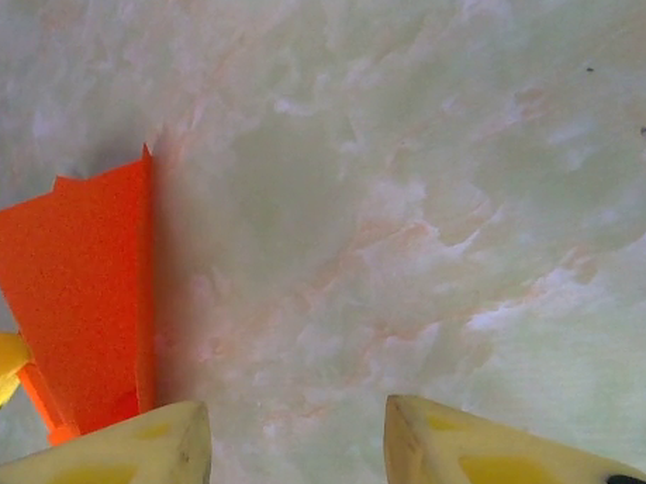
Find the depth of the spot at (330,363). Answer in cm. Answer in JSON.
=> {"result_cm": 20.6}
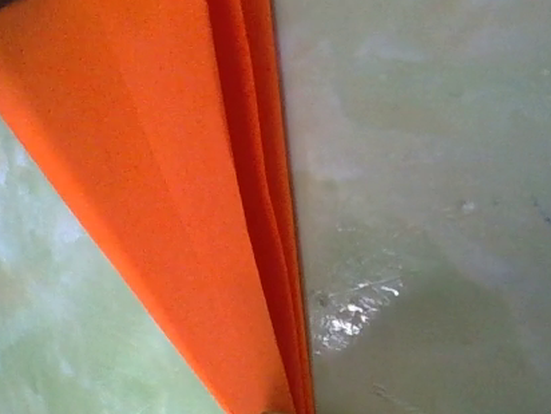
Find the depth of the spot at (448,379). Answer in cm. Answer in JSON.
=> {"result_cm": 6.9}
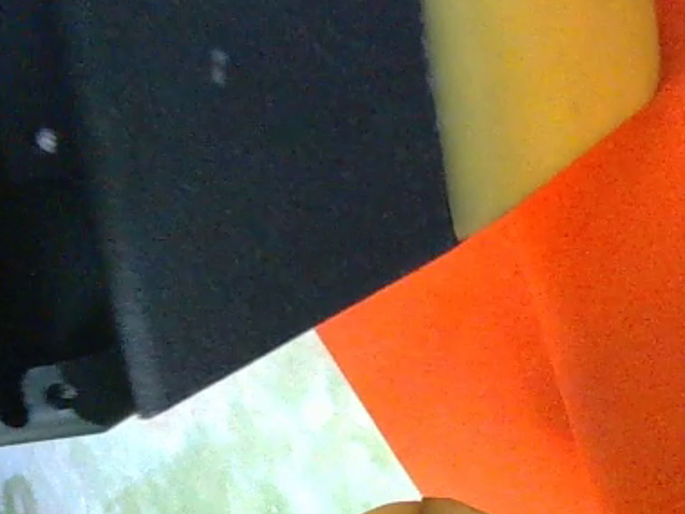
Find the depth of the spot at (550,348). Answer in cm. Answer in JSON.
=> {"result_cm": 10.7}
